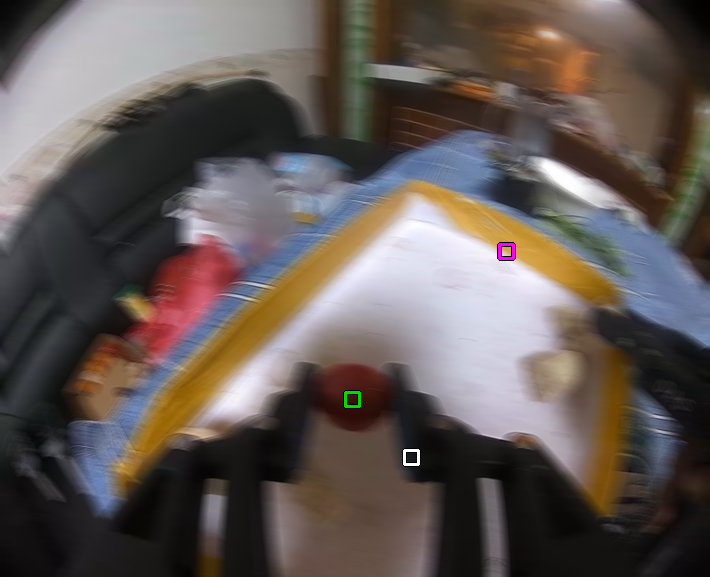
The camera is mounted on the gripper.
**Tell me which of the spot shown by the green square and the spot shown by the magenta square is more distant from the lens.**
The spot shown by the magenta square.

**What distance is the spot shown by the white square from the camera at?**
About 6.9 cm.

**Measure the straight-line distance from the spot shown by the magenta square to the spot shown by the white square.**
About 22.2 cm.

